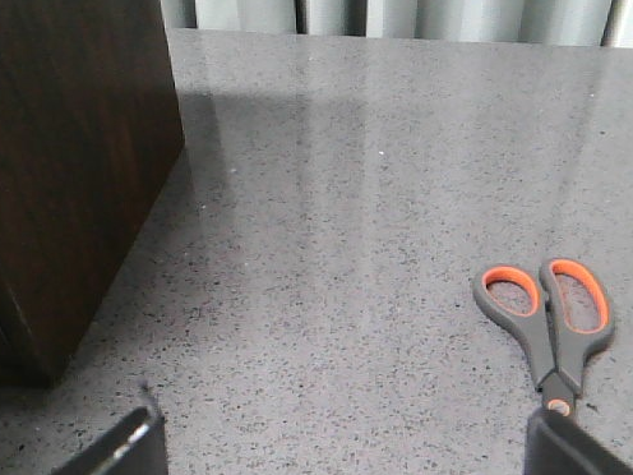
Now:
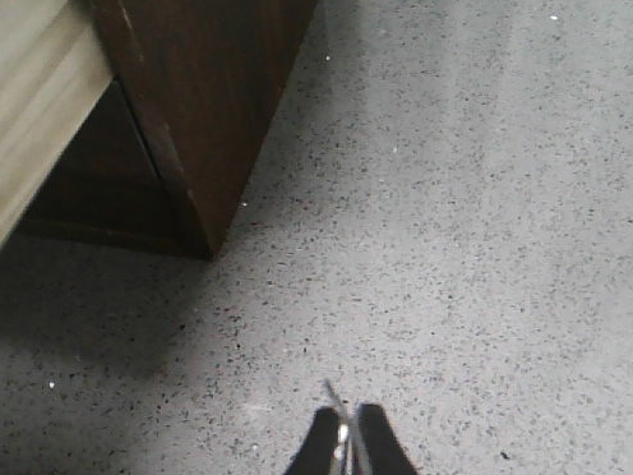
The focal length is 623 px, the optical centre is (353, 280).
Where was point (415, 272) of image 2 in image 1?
[266, 367]
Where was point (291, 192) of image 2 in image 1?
[144, 308]
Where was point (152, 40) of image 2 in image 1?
out of view
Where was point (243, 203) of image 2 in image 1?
[94, 322]
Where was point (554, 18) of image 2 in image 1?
[381, 153]
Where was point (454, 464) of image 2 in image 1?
out of view
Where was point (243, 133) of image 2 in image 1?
[91, 254]
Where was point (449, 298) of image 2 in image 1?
[300, 387]
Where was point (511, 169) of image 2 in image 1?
[351, 271]
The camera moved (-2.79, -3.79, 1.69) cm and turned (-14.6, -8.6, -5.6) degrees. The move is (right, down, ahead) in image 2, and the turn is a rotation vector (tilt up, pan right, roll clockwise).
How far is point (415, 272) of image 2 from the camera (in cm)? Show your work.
In image 1: (266, 367)
Lens distortion: small
With the camera's turn undone = (266, 367) rotated by (14.6, 8.6, 5.6) degrees = (360, 203)
Shift in y = 203 - 272 = -69 px
Pixels from centre = 203 - 280 = -77 px
Depth = (focal length * move down - pixels from centre * move ahead) / shift = (623 * (-3.79) - (-77) * 1.69) / (-69) = (-2361.17 - (-130.13)) / (-69) = -2231.04 / (-69) = 32.3 cm
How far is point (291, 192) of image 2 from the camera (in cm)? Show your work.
In image 1: (144, 308)
Lens distortion: small
With the camera's turn undone = (144, 308) rotated by (14.6, 8.6, 5.6) degrees = (246, 133)
Shift in y = 133 - 192 = -59 px
Pixels from centre = 133 - 280 = -147 px
Depth = (focal length * move down - pixels from centre * move ahead) / shift = (623 * (-3.79) - (-147) * 1.69) / (-59) = (-2361.17 - (-248.43)) / (-59) = -2112.74 / (-59) = 35.8 cm
